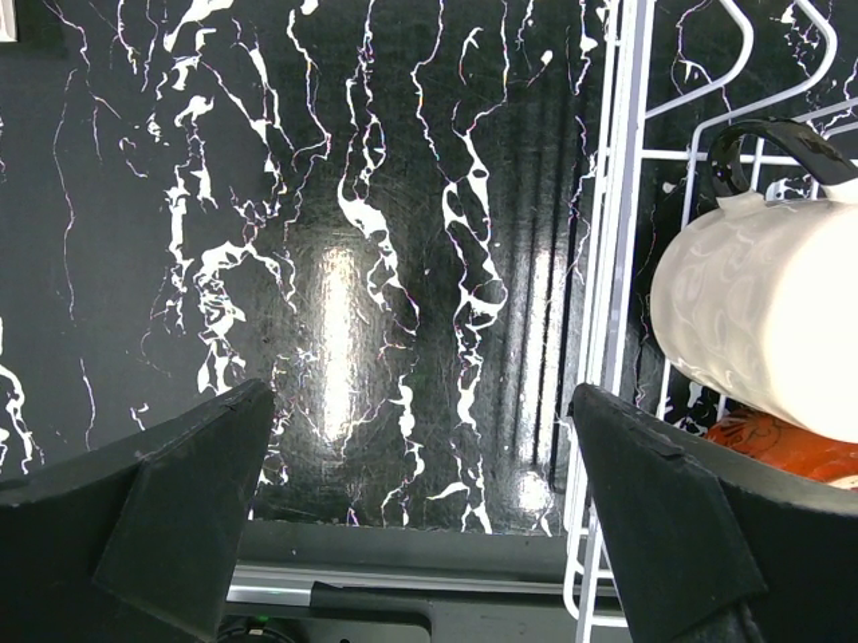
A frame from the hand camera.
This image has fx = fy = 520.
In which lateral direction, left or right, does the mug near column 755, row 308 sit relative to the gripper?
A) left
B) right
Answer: B
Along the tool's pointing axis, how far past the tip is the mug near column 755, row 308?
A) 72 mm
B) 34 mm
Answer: B
